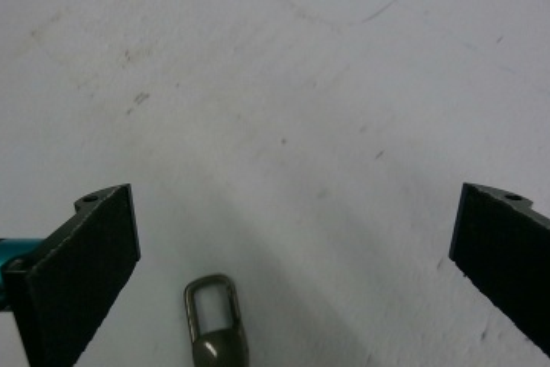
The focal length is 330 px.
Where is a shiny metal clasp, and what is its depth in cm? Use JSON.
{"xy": [220, 349], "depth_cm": 12.3}
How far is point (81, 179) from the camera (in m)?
0.167
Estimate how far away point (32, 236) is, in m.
0.161
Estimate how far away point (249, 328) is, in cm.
13.4
